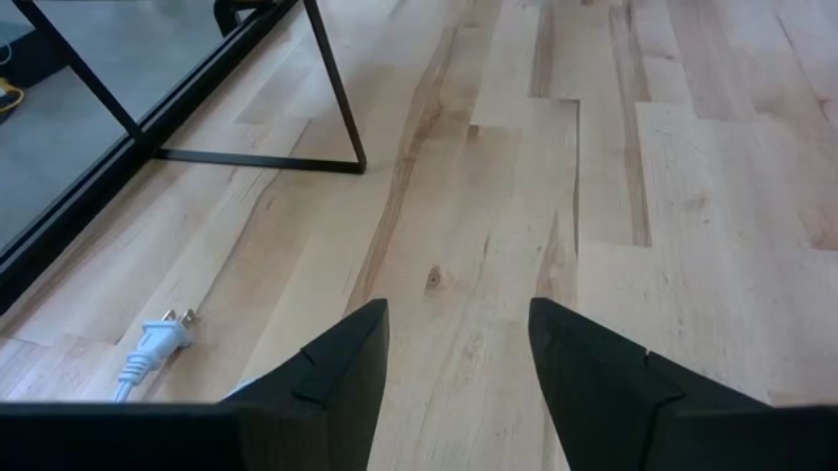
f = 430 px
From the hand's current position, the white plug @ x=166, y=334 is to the left.
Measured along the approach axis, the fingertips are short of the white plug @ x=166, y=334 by 105 mm.
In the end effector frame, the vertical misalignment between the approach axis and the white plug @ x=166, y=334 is 74 mm down.
